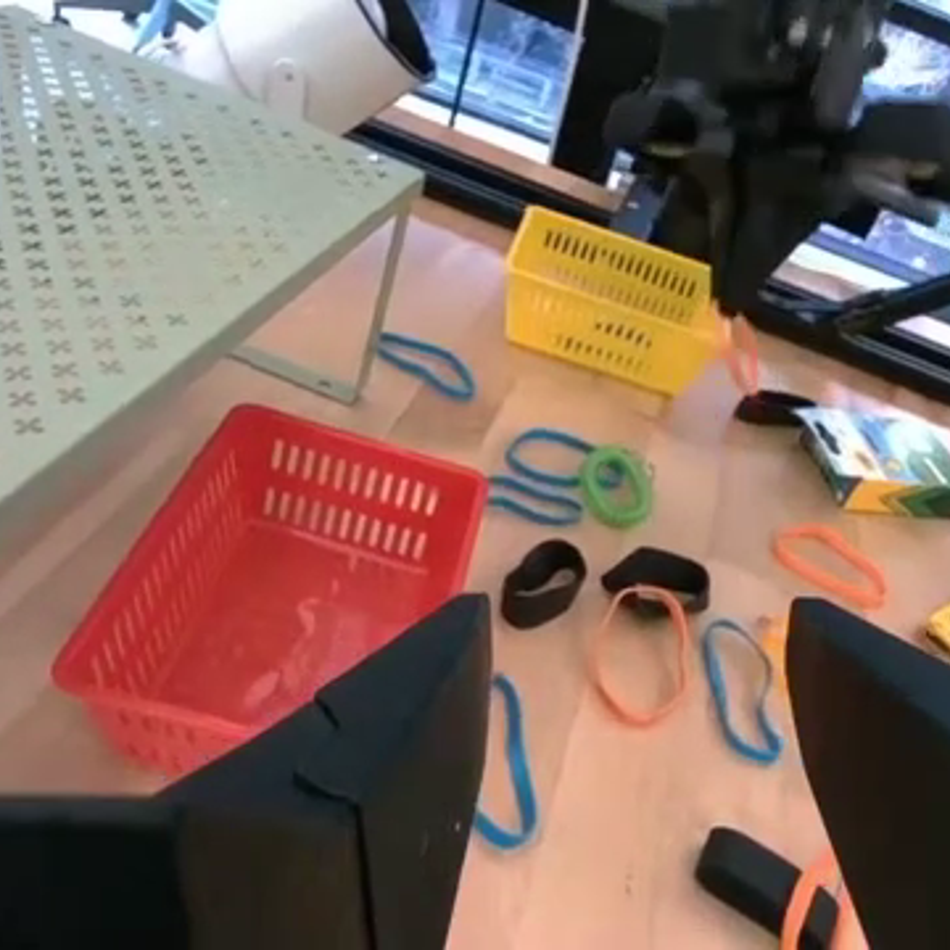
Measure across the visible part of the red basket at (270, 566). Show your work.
Actual span ≈ 15.4 cm
Opposite edges: (153, 767), (383, 444)
Span in pixels = sqrt((383 - 153)^2 + (767 - 444)^2) = 397 px
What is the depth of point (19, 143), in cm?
30.8
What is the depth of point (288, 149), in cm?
37.4
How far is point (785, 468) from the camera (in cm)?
57.0
